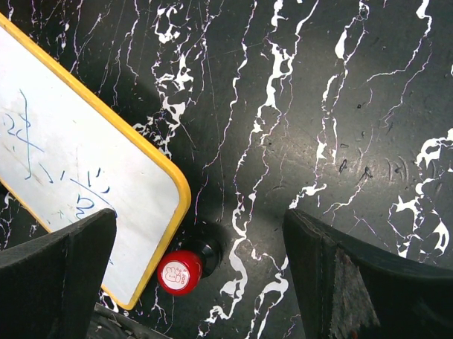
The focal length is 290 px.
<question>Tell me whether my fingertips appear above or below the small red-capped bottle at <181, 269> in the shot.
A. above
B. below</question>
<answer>A</answer>
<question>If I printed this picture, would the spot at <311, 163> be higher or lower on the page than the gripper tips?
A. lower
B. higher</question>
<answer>B</answer>
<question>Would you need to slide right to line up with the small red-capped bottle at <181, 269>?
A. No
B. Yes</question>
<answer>A</answer>
